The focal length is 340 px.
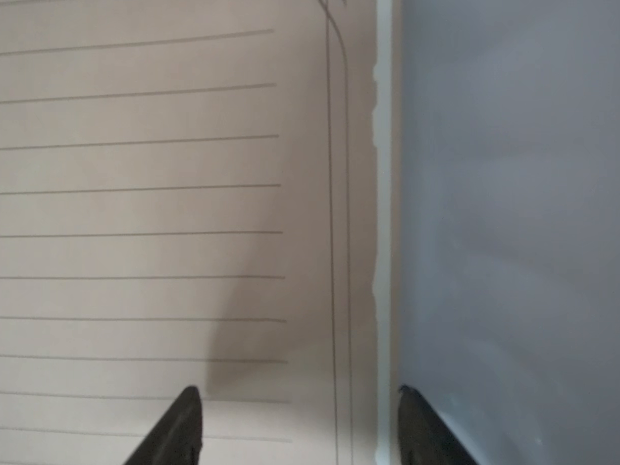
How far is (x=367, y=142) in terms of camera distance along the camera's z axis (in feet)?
0.276

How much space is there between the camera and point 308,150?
0.085 m

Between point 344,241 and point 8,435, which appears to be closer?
point 344,241

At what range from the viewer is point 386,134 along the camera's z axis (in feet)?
0.274

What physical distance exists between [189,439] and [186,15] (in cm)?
9.8

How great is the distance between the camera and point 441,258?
9.1 cm

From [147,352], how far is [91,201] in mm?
44

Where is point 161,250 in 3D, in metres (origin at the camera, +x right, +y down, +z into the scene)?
(-0.041, 0.004, 0.094)

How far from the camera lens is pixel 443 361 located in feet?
0.318

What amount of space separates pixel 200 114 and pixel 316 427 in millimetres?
87

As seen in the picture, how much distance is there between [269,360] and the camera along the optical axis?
98 mm

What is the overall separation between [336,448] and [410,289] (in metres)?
0.048

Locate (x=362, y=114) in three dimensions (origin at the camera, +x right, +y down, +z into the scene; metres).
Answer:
(0.013, -0.027, 0.083)

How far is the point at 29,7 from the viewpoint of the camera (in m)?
0.082

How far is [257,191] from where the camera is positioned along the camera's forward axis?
88 millimetres

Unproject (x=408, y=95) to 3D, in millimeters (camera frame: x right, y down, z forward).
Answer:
(24, -31, 81)

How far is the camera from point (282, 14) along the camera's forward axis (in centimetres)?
7.8

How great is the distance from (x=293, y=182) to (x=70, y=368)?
0.087m

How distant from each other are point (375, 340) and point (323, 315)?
0.60 inches
